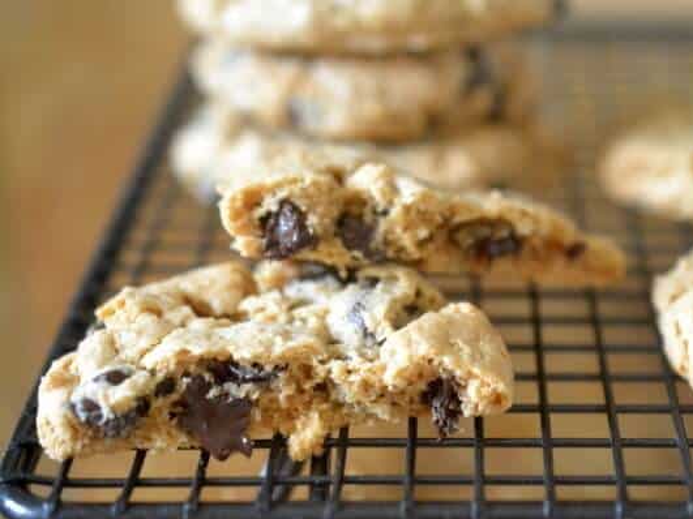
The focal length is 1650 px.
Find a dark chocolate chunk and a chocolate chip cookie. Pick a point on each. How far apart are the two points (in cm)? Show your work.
Dark chocolate chunk: at (214, 419), depth ≈ 26.0 cm
Chocolate chip cookie: at (272, 360), depth ≈ 25.9 cm
Gap in the image plane ≈ 1.3 cm
Depth gap = 26.0 − 25.9 = 0.1 cm
Straight-line distance = √(gap in the image plane² + depth gap²) = √(1.3² + 0.1²) = 1.3 cm
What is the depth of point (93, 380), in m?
0.256
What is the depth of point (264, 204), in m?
0.277
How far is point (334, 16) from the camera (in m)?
0.326
